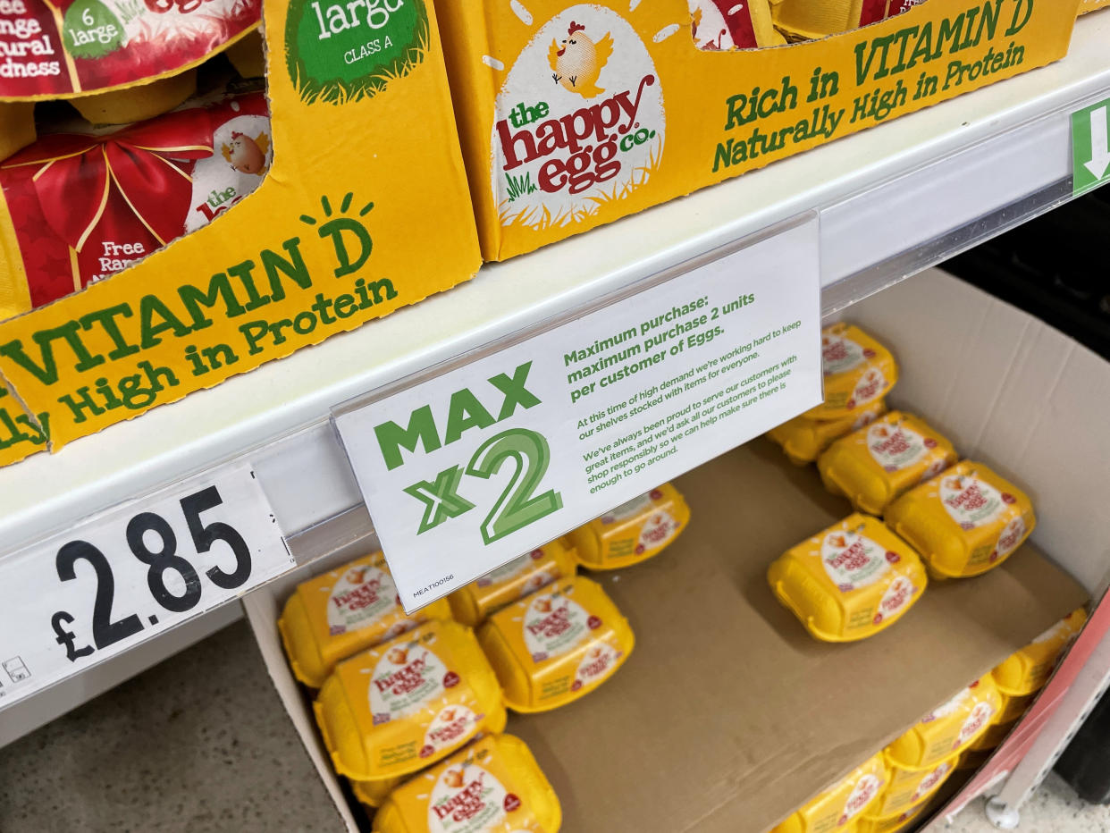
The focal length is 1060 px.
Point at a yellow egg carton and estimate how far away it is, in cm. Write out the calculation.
Location: (408, 702)
Edges: (324, 744), (489, 664)
Size in pixels = √((489 − 324)² + (744 − 664)²) = 183 px
Real size ≈ 12.0 cm
Distance from the camera = focal length × real size ÷ size in pixels = 1060 × 12.0 ÷ 183 = 69.5 cm
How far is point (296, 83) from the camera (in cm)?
32.6
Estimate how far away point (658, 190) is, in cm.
42.3
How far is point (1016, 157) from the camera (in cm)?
49.3
